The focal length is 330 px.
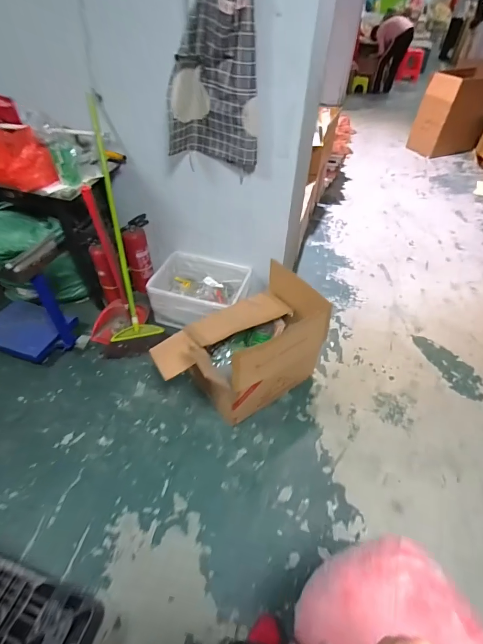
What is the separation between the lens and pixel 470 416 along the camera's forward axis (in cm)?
151.7

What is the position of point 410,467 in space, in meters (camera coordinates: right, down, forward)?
(0.677, 0.583, 1.341)

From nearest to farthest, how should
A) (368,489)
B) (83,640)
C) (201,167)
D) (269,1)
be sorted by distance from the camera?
1. (83,640)
2. (269,1)
3. (368,489)
4. (201,167)

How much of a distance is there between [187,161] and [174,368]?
0.928 meters

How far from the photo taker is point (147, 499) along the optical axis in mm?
1228

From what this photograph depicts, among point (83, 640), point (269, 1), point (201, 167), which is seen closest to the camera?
point (83, 640)

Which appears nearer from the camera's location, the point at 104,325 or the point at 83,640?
the point at 83,640

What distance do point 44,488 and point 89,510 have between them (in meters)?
0.188

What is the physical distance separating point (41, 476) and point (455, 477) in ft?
5.242

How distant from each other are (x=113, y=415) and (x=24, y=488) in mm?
392

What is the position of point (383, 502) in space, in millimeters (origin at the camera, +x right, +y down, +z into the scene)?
(532, 675, 1252)

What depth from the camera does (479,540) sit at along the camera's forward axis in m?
1.168

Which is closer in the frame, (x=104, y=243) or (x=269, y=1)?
(x=269, y=1)

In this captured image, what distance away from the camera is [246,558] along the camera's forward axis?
1129 mm

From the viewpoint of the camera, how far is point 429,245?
2.395 metres

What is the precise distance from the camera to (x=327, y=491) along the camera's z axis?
4.217 ft

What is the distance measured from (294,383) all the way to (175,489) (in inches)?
25.31

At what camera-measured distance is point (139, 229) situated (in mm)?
1847

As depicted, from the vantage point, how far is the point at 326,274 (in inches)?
85.28

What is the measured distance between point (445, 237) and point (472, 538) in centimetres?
202.2

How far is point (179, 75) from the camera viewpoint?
1.234 metres

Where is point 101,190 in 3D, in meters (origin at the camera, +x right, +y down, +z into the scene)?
(-0.637, -0.597, 1.518)

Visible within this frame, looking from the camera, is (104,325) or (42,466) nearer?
(42,466)
